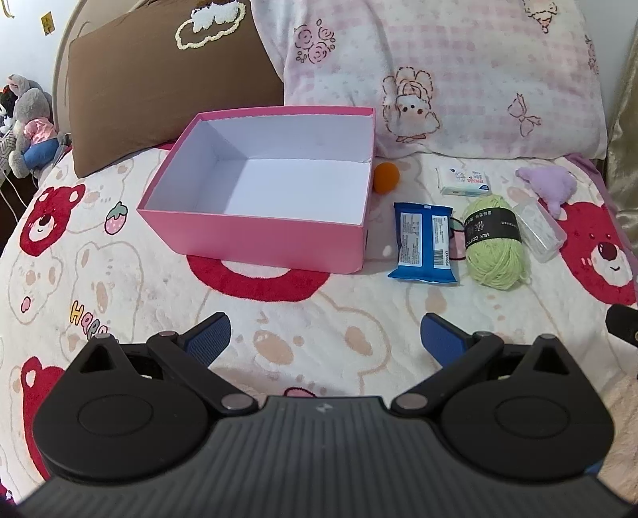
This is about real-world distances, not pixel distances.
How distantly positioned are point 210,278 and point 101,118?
0.41 meters

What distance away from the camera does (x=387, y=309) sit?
1.118 ft

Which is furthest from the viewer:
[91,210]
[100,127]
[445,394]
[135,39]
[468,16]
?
[91,210]

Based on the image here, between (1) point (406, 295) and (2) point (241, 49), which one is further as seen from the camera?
(2) point (241, 49)

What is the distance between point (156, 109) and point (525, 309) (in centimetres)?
67.5

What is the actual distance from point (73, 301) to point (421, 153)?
0.66 metres

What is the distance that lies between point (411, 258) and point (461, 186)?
163mm

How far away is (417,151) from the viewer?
47.7 centimetres

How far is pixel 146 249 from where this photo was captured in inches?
16.07

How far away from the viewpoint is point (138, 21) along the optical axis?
353 millimetres

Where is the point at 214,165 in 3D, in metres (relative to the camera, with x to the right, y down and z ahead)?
(-0.177, -0.133, 0.456)

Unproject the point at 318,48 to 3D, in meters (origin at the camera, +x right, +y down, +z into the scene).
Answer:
(-0.005, -0.293, 0.373)

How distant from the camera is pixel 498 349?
7.9 cm

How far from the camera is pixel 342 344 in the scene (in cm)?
32.4

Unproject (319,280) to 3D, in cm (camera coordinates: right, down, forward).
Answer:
(-0.2, 4.2, 36.2)

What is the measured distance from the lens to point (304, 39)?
36.3 centimetres

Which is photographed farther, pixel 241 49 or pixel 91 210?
pixel 91 210

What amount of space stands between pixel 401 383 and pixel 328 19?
1.571 feet

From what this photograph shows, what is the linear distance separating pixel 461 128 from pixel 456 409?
1.666 ft

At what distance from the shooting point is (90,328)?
34.2 cm

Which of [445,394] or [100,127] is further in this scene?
[100,127]

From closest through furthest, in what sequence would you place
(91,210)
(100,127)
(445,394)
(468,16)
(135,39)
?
1. (445,394)
2. (468,16)
3. (135,39)
4. (100,127)
5. (91,210)

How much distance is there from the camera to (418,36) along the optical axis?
0.34 meters
